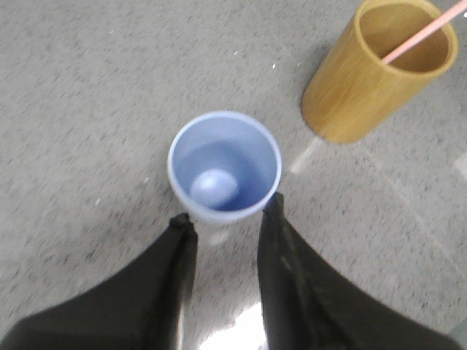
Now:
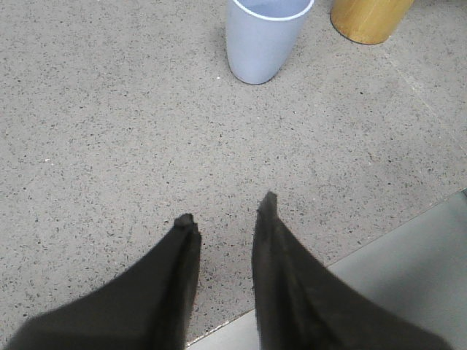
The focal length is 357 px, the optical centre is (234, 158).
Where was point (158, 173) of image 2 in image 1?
out of view
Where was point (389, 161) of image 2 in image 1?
hidden
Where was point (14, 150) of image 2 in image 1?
out of view
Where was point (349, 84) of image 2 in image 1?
[331, 201]
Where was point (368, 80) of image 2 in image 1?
[351, 193]
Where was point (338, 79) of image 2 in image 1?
[318, 196]
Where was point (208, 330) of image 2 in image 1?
out of view
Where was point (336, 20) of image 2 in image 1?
[311, 118]
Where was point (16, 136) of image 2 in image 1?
out of view
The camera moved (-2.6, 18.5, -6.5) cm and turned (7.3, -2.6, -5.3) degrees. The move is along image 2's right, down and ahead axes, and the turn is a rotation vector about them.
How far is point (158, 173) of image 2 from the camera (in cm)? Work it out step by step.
Match in image 1: out of view, so can't triangulate
Depth by eye: about 34.2 cm
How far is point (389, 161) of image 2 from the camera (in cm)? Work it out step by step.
Match in image 1: hidden, so can't triangulate
Depth by eye: about 37.5 cm
